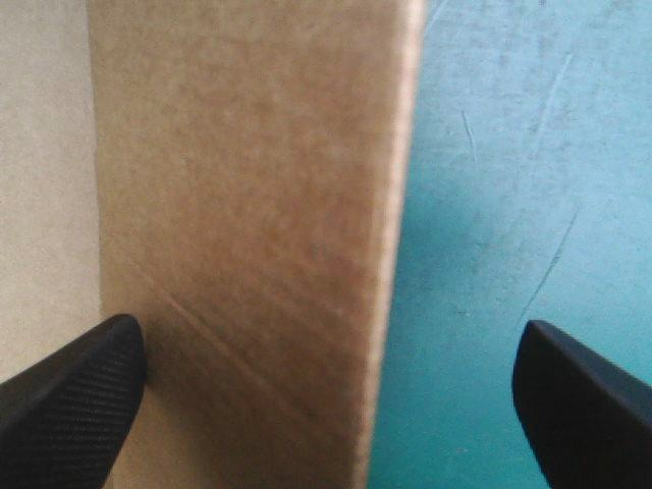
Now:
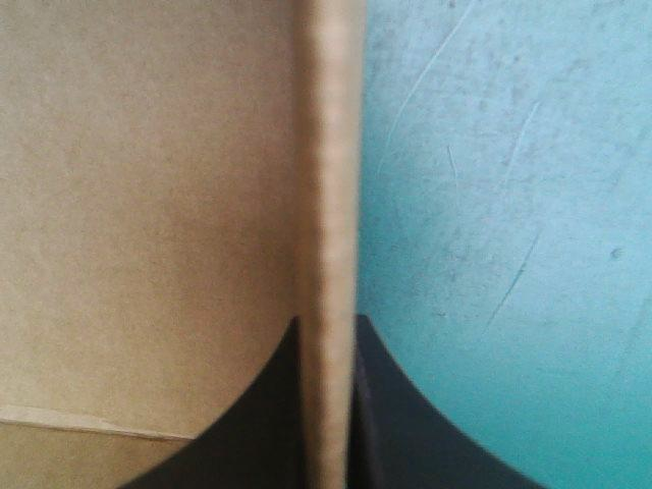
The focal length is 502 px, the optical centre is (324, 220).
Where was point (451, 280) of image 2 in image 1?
[472, 272]
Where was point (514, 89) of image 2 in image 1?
[542, 38]
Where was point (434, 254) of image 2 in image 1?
[451, 241]
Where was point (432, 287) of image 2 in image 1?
[450, 281]
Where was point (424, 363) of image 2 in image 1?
[443, 369]
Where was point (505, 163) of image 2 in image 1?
[533, 129]
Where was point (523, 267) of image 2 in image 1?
[558, 253]
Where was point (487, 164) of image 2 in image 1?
[511, 132]
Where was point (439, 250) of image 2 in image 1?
[457, 236]
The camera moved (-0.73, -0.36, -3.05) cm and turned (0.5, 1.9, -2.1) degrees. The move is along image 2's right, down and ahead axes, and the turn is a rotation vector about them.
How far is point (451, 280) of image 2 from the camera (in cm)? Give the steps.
Match in image 1: (472, 272)
Lens distortion: small
Without the rotation = (472, 272) rotated by (-0.5, -1.9, 2.1) degrees = (452, 281)
Parallax in x = 452 - 451 = 1 px, too small to triangulate
Depth by eye: about 21.2 cm
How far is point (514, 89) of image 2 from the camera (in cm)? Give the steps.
Match in image 1: (542, 38)
Lens distortion: small
Without the rotation = (542, 38) rotated by (-0.5, -1.9, 2.1) degrees = (528, 53)
Parallax in y = 53 - 89 = -36 px
Pixels from centre = 53 - 220 = -167 px
Depth = (focal length * move down - pixels from centre * move ahead) / parallax = (502 * (-0.36) - (-167) * (-3.05)) / (-36) = (-180.72 - 509.35) / (-36) = -690.07 / (-36) = 19.2 cm
